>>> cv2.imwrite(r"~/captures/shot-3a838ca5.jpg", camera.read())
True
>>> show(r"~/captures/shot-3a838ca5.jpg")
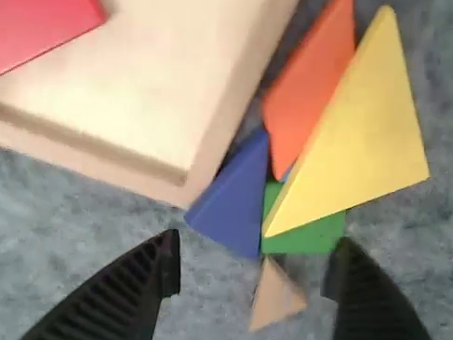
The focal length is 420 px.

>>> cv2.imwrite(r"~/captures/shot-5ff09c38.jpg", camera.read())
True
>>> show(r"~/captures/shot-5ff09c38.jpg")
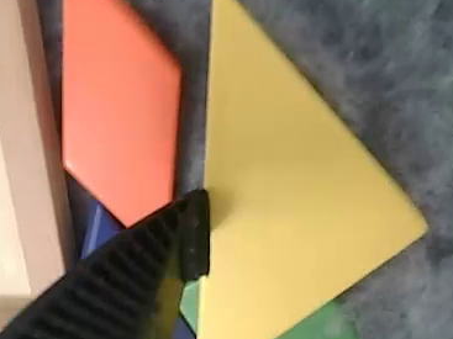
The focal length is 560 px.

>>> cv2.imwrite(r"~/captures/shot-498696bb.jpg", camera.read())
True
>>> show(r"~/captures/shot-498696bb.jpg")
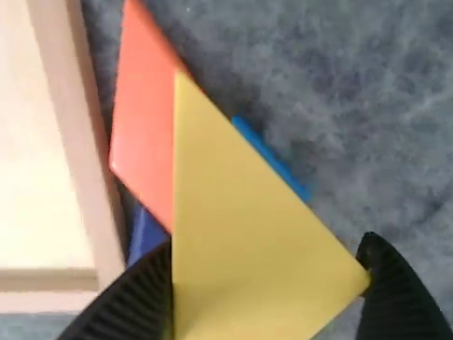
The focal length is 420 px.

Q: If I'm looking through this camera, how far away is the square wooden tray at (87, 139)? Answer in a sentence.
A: Along the camera's viewing axis, the square wooden tray at (87, 139) is 12.3 cm out.
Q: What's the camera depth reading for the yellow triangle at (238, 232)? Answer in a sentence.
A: The range from the camera to the yellow triangle at (238, 232) is 10.5 cm.
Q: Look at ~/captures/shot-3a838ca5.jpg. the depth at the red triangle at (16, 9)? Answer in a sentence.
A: From where the picture was taken, the red triangle at (16, 9) is about 14.2 cm away.
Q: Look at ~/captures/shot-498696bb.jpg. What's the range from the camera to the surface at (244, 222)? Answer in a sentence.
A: The surface at (244, 222) has a depth from the camera of 10.5 cm.
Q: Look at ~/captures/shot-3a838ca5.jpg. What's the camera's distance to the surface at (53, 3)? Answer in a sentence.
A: The photo places the surface at (53, 3) at a depth of 14.2 cm.
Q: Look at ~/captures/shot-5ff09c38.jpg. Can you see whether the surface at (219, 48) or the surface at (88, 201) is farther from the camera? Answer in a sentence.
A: Between the surface at (219, 48) and the surface at (88, 201), the greater distance from the camera belongs to the surface at (88, 201).
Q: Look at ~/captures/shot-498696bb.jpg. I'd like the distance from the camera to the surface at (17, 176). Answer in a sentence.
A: The camera depth at the surface at (17, 176) is 14.1 cm.
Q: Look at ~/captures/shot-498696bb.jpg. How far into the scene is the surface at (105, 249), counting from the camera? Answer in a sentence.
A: The estimated depth of the surface at (105, 249) from the camera is 14.1 cm.
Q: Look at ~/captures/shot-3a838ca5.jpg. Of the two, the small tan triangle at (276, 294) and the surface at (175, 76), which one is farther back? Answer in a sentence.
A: Seen from the camera, of the small tan triangle at (276, 294) and the surface at (175, 76) the further one is the small tan triangle at (276, 294).
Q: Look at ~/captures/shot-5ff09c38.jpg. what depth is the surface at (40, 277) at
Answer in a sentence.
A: The range from the camera to the surface at (40, 277) is 14.1 cm.
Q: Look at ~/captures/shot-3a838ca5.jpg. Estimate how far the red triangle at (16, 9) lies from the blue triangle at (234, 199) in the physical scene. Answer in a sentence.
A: The Euclidean distance from the blue triangle at (234, 199) to the red triangle at (16, 9) measures 10.4 cm.
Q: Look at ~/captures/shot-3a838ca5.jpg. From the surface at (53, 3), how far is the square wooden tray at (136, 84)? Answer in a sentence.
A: Measured point to point, the surface at (53, 3) and the square wooden tray at (136, 84) are 3.9 cm apart.
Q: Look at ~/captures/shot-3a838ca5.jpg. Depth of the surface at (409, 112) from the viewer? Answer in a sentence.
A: The surface at (409, 112) appears at a camera distance of 15.4 cm.
